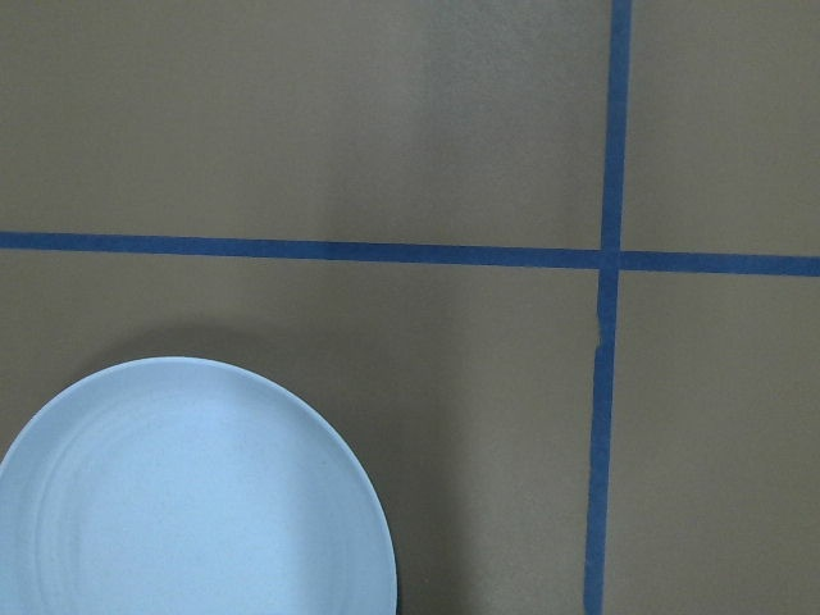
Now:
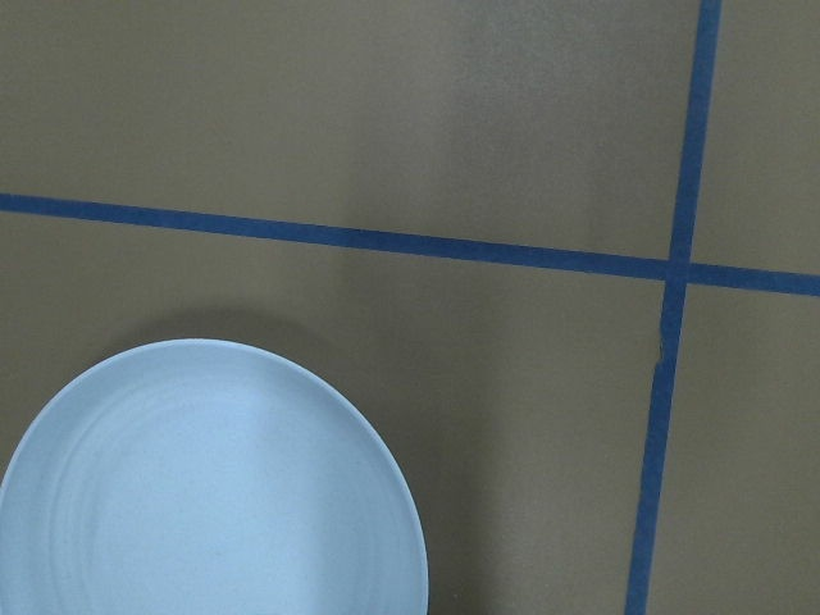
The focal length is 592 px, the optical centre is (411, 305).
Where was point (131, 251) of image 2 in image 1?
[93, 278]
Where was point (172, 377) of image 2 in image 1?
[141, 395]
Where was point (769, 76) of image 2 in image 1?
[681, 70]
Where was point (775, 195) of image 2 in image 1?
[694, 182]
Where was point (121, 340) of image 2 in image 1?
[90, 363]
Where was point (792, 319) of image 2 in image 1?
[718, 296]
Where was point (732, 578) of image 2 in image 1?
[681, 542]
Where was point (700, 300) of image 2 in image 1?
[632, 285]
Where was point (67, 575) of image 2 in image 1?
[55, 592]
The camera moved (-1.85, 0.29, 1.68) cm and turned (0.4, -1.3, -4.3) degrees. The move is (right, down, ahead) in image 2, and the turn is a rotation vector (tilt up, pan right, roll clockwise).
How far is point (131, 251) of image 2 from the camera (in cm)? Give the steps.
Same point in image 1: (93, 278)
Lens distortion: small
Corrected for the turn = (93, 278) rotated by (-0.4, 1.3, 4.3) degrees = (113, 259)
Disparity in x = 113 - 131 = -18 px
Pixels from centre = 113 - 411 = -298 px
Depth = (focal length * move right - pixels from centre * move ahead) / disparity = (592 * (-1.85) - (-298) * 1.68) / (-18) = (-1095.2 - (-500.64)) / (-18) = -594.56 / (-18) = 33.0 cm
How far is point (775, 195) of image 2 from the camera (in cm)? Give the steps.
Same point in image 1: (694, 182)
Lens distortion: small
Corrected for the turn = (694, 182) rotated by (-0.4, 1.3, 4.3) degrees = (719, 207)
Disparity in x = 719 - 775 = -56 px
Pixels from centre = 719 - 411 = 308 px
Depth = (focal length * move right - pixels from centre * move ahead) / disparity = (592 * (-1.85) - 308 * 1.68) / (-56) = (-1095.2 - 517.44) / (-56) = -1612.64 / (-56) = 28.8 cm
